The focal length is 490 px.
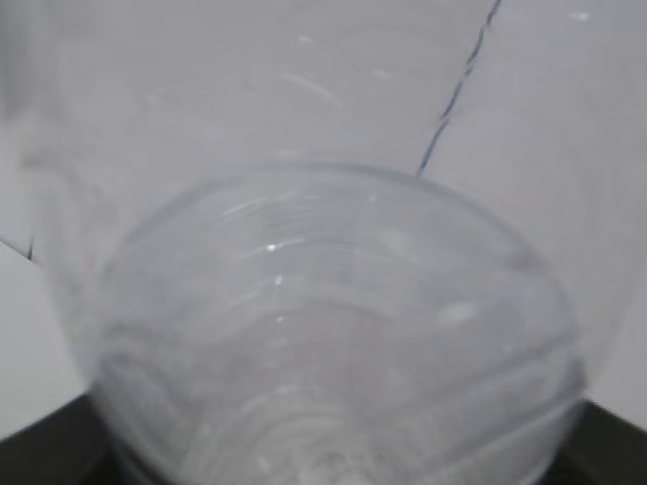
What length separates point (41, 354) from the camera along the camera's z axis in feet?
1.639

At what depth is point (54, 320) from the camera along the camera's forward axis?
1.796 ft

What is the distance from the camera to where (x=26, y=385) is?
17.99 inches

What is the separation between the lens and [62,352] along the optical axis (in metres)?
0.510

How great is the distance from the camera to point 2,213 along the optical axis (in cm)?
48.6

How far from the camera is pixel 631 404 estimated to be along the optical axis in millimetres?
432
